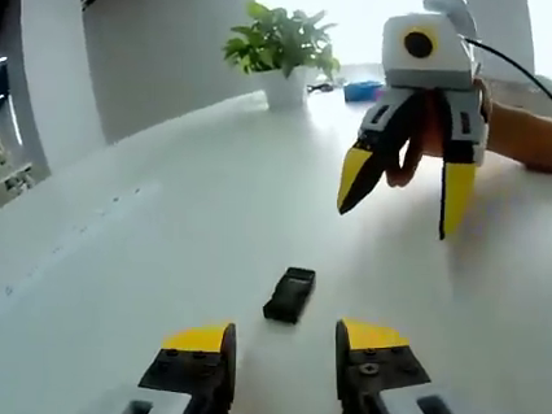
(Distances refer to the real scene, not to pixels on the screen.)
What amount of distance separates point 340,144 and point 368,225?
22.9cm

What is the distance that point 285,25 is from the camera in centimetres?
66.7

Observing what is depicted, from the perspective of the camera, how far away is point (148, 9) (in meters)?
2.041

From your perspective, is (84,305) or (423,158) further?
(423,158)

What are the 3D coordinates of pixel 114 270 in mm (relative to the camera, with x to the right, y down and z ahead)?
(-143, 57, 209)

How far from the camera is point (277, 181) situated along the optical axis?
32.6 centimetres

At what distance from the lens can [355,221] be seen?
0.227 metres

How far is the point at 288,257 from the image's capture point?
0.655ft

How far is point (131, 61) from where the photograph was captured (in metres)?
2.412

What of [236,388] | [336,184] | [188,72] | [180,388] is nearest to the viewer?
[180,388]

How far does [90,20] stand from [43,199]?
3527 mm

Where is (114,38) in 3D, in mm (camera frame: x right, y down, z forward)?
(-1883, -1929, 2323)

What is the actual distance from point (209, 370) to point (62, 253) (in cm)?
27.9

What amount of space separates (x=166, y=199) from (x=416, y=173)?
0.307 metres

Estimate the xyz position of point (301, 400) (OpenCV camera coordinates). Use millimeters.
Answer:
(12, 90, 104)

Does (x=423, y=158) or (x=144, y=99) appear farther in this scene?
(x=144, y=99)

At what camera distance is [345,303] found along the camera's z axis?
0.504ft

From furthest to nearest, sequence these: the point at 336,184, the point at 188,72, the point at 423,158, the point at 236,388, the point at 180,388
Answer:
the point at 188,72, the point at 423,158, the point at 336,184, the point at 236,388, the point at 180,388

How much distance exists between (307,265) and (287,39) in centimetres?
71.2

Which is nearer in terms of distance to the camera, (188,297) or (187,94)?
(188,297)

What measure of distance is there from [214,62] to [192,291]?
2.445 metres

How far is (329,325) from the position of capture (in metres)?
0.142

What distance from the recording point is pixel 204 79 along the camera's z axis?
7.483ft
